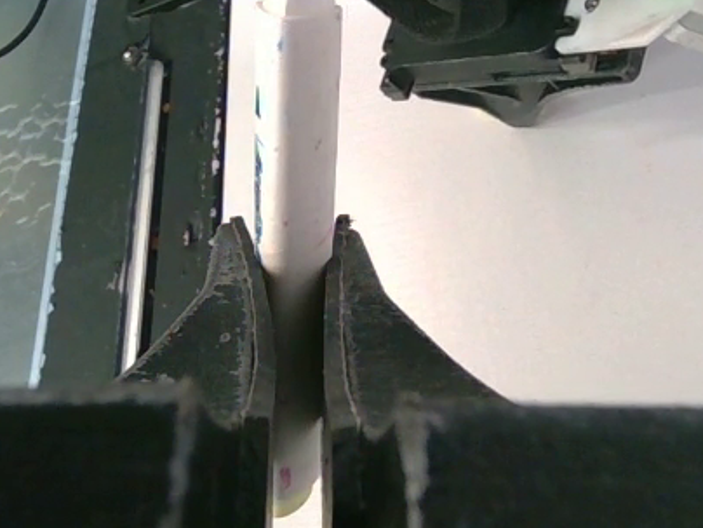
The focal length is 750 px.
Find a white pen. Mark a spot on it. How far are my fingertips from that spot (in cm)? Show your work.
Where the fingertips would meet: at (302, 244), depth ≈ 14.9 cm
White pen: at (296, 27), depth ≈ 9.8 cm
Ahead = object depth - fingertip depth = 9.8 - 14.9 = -5.1 cm
Right of the fingertips ≈ 0.0 cm
Down from the fingertips ≈ -3.4 cm
Distance = sqrt(ahead^2 + right^2 + down^2) = sqrt((-5.1)^2 + 0.0^2 + (-3.4)^2) = 6.1 cm
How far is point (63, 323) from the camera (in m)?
0.451
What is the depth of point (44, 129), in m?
0.537
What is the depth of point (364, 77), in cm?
42.6
